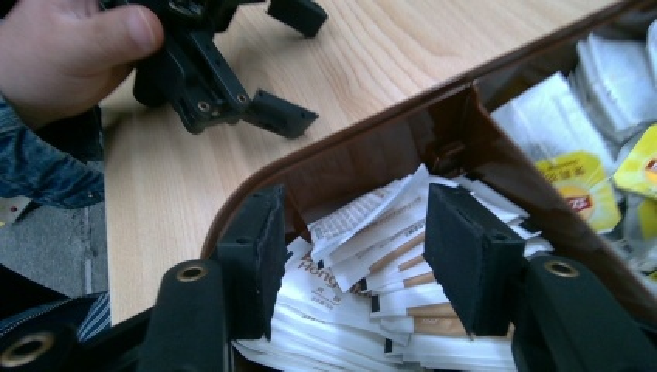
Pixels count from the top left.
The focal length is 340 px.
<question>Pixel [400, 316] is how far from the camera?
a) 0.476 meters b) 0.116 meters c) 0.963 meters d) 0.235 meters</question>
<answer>b) 0.116 meters</answer>
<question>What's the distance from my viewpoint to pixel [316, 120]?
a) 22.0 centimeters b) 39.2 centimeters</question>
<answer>a) 22.0 centimeters</answer>
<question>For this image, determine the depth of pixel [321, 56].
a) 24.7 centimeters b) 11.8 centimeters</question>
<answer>a) 24.7 centimeters</answer>
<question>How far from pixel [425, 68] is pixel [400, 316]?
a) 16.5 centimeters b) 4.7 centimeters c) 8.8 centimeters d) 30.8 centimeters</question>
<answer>a) 16.5 centimeters</answer>
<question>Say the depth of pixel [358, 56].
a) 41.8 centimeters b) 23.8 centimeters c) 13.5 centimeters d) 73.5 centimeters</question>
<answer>b) 23.8 centimeters</answer>
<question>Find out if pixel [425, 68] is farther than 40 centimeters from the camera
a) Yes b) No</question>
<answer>b) No</answer>
